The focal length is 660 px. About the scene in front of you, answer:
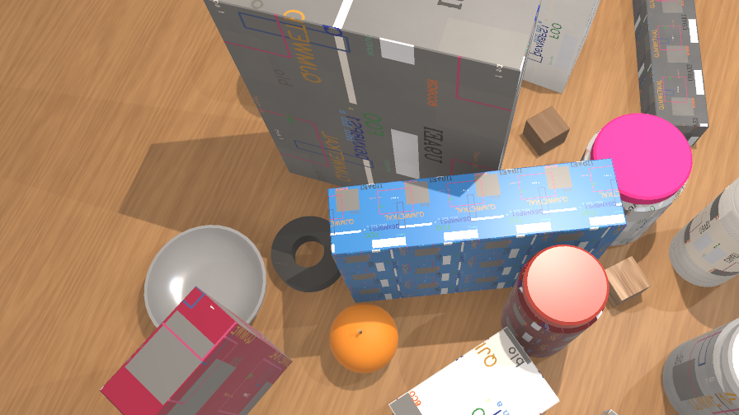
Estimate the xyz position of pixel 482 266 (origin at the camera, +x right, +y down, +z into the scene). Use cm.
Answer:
(9.3, 4.9, 54.5)

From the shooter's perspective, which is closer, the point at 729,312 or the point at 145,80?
the point at 729,312

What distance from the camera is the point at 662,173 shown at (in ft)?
1.73

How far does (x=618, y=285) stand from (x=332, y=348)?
0.850 feet

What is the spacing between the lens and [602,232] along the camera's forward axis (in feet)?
1.59

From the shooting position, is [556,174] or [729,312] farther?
[729,312]

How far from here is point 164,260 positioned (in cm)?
64.0

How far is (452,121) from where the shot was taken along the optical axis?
0.47m

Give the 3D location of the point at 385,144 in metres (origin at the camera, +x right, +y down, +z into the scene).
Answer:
(0.013, -0.052, 0.544)

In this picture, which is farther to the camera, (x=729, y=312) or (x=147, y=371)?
(x=729, y=312)

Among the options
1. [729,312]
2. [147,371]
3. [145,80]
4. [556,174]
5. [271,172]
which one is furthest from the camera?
[145,80]

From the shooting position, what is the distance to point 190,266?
2.144ft

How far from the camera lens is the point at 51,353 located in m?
0.64

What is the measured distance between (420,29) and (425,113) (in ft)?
0.27

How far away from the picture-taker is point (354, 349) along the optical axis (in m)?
0.56

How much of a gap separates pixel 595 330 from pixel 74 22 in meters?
0.67

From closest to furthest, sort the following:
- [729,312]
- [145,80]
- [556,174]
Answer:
1. [556,174]
2. [729,312]
3. [145,80]

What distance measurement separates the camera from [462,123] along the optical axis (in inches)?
18.42

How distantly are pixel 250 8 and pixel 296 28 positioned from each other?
31 mm

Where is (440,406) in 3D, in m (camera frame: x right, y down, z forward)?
(0.055, 0.154, 0.512)

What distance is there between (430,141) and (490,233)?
8.7 centimetres

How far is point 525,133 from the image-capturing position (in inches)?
26.41

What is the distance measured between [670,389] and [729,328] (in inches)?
4.20
